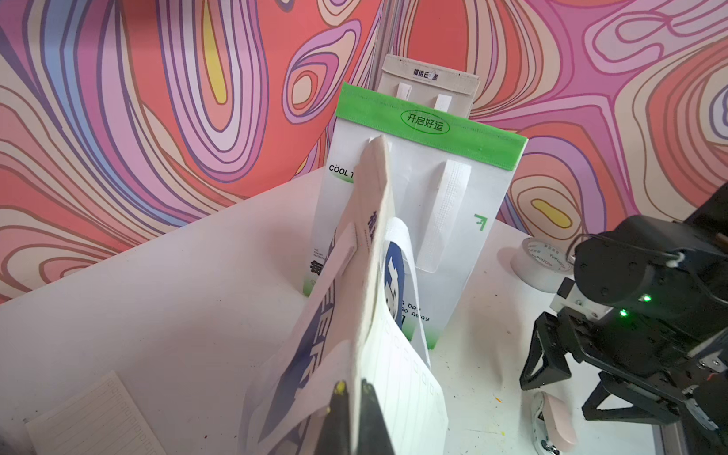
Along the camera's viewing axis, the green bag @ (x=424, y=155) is 12.7 inches out.
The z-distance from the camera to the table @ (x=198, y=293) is 15.9 inches.
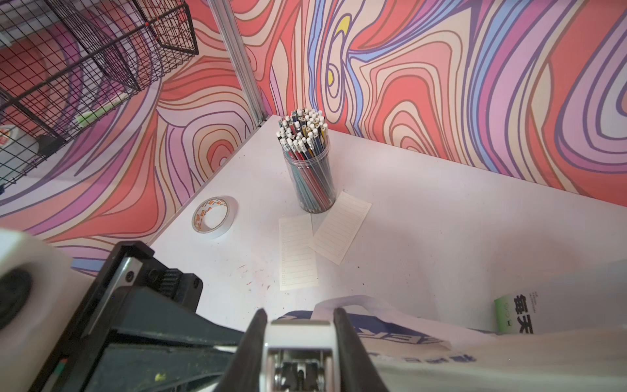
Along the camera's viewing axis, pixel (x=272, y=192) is 20.9 inches out.
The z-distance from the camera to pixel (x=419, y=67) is 16.4 inches.
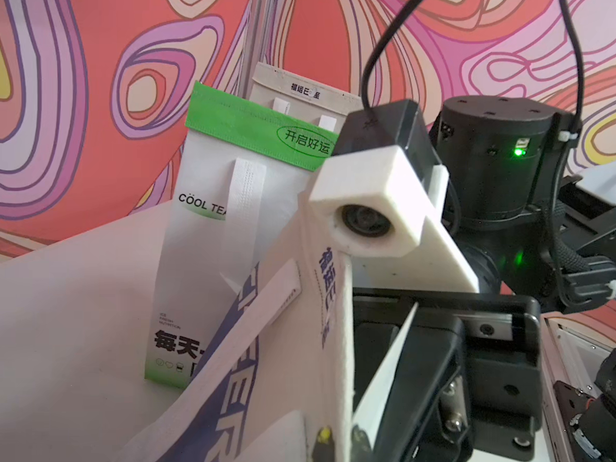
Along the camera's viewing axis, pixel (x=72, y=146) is 20.2 inches out.
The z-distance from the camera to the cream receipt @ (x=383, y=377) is 4.9 inches.
